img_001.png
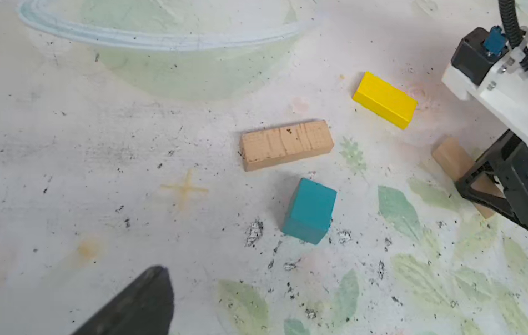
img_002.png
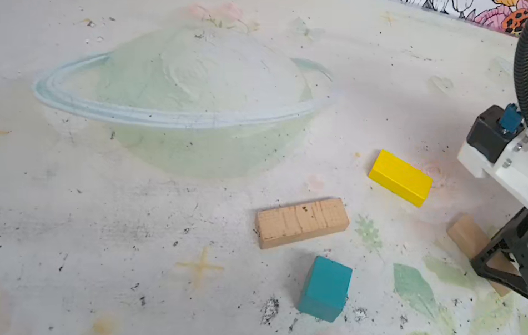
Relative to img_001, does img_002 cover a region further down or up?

Up

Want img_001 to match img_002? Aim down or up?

Up

